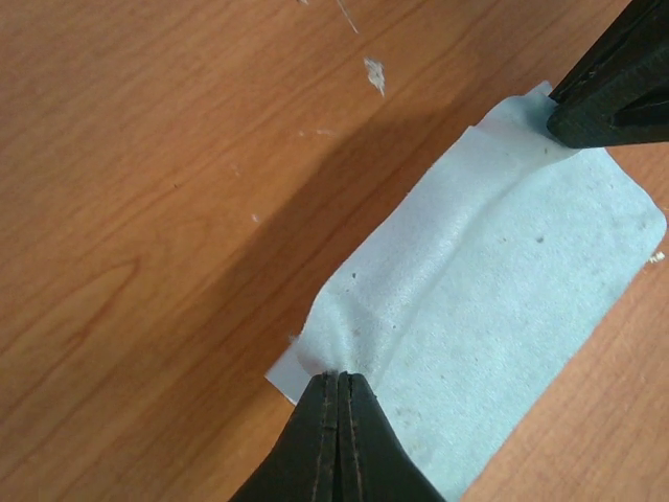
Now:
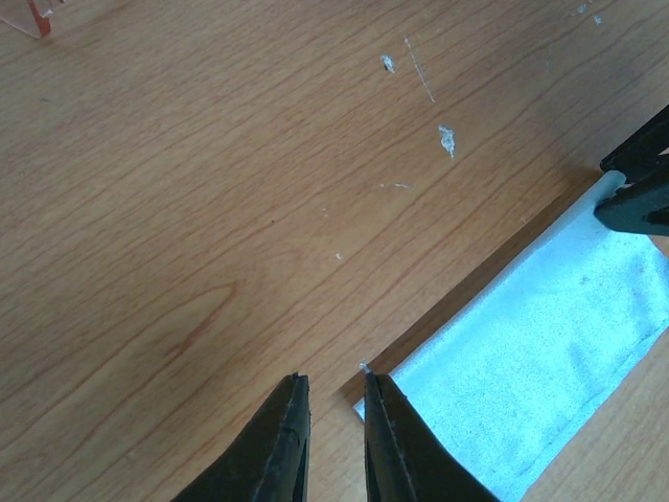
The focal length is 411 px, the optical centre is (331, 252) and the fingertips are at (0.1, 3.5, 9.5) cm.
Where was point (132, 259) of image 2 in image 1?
[15, 243]
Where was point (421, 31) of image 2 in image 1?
out of view
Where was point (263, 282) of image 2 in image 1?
[170, 256]
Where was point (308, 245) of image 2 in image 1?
[219, 209]
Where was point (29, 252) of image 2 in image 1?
out of view
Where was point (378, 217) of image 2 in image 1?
[299, 169]
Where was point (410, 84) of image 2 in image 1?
[327, 14]
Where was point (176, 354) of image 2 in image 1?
[75, 343]
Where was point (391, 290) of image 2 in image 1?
[320, 250]
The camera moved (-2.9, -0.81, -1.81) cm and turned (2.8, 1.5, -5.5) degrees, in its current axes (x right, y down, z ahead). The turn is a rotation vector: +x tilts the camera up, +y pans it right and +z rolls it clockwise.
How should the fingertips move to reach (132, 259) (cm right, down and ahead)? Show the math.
Match in image 1: (15, 243)
Lens distortion: small
Corrected for the turn = (15, 243) rotated by (-2.8, -1.5, 5.5) degrees = (0, 232)
Parallax in x = 0 − 132 = -132 px
Pixels from centre = 0 − 331 = -331 px
Depth = (focal length × move right − pixels from centre × move ahead) / parallax = (411 × (-2.9) − (-331) × (-1.81)) / (-132) = (-1191.9 − 599.11) / (-132) = -1791.01 / (-132) = 13.6 cm
Right of the camera = (x − centre x) × depth / focal length = (132 − 331) × 13.6 / 411 = -6.6 cm
Down from the camera = (y − centre y) × depth / focal length = (259 − 252) × 13.6 / 411 = 0.2 cm
From the fingertips = (right, down, depth) − fingertips = (-6.6, 0.2, 13.6) − (0.1, 3.5, 9.5) = (-6.7, -3.3, 4.1) cm
If I closed now, would that point be between the fingertips? no
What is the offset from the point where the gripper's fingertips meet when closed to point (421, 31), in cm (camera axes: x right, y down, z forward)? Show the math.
Match in image 1: out of view, so can't triangulate
Depth by eye ≈ 16.7 cm
Right of the camera = (x − centre x) × depth / focal length = (421 − 331) × 16.7 / 411 = 3.7 cm
Down from the camera = (y − centre y) × depth / focal length = (31 − 252) × 16.7 / 411 = -9.0 cm
From the fingertips = (right, down, depth) − fingertips = (3.7, -9.0, 16.7) − (0.1, 3.5, 9.5) = (3.6, -12.5, 7.2) cm
If I closed now, would that point be between the fingertips? no
